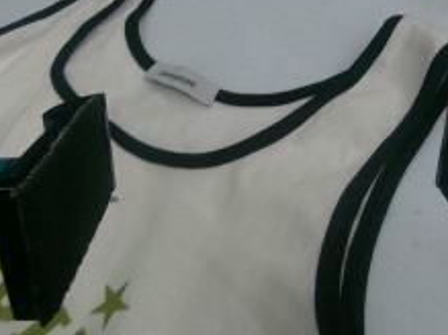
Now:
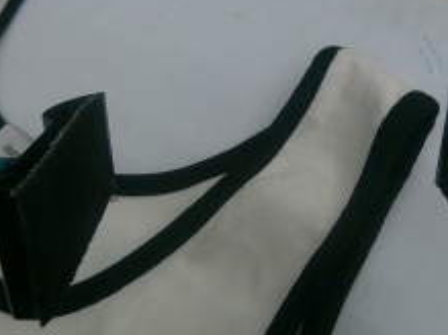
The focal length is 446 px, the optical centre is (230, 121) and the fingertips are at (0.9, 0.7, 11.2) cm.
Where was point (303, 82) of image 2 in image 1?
[376, 37]
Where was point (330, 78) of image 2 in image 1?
[396, 34]
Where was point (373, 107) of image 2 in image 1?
[427, 51]
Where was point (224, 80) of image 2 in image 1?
[314, 41]
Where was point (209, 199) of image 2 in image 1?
[306, 109]
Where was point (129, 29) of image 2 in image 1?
[242, 8]
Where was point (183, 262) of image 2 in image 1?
[290, 143]
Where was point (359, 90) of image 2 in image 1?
[417, 42]
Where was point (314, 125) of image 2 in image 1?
[384, 65]
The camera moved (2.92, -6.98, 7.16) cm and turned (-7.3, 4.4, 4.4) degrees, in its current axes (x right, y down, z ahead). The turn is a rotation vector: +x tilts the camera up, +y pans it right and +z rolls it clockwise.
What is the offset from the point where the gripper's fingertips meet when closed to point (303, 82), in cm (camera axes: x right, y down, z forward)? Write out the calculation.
Match in image 1: (376, 37)
Lens distortion: small
Corrected for the turn = (376, 37) rotated by (7.3, -4.4, -4.4) degrees = (334, -31)
Disparity in y = -31 − 82 = -113 px
Pixels from centre = -31 − 121 = -152 px
Depth = (focal length × move down − pixels from centre × move ahead) ÷ disparity = (446 × (-6.98) − (-152) × 7.16) ÷ (-113) = (-3113.08 − (-1088.32)) ÷ (-113) = -2024.76 ÷ (-113) = 17.9 cm
Right of the camera = (x − centre x) × depth ÷ focal length = (303 − 230) × 17.9 ÷ 446 = 2.9 cm
Down from the camera = (y − centre y) × depth ÷ focal length = (82 − 121) × 17.9 ÷ 446 = -1.6 cm
Offset = (right, down, depth) − fingertips = (2.9, -1.6, 17.9) − (0.9, 0.7, 11.2) = (2.0, -2.3, 6.7) cm
Would the fingertips close on that exact spot? no
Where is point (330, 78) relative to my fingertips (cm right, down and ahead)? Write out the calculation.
Match in image 1: (396, 34)
Lens distortion: small
Corrected for the turn = (396, 34) rotated by (7.3, -4.4, -4.4) degrees = (354, -35)
Disparity in y = -35 − 78 = -113 px
Pixels from centre = -35 − 121 = -156 px
Depth = (focal length × move down − pixels from centre × move ahead) ÷ disparity = (446 × (-6.98) − (-156) × 7.16) ÷ (-113) = (-3113.08 − (-1116.96)) ÷ (-113) = -1996.12 ÷ (-113) = 17.7 cm
Right of the camera = (x − centre x) × depth ÷ focal length = (330 − 230) × 17.7 ÷ 446 = 4.0 cm
Down from the camera = (y − centre y) × depth ÷ focal length = (78 − 121) × 17.7 ÷ 446 = -1.7 cm
Offset = (right, down, depth) − fingertips = (4.0, -1.7, 17.7) − (0.9, 0.7, 11.2) = (3.1, -2.4, 6.5) cm
Would the fingertips close on that exact spot? no
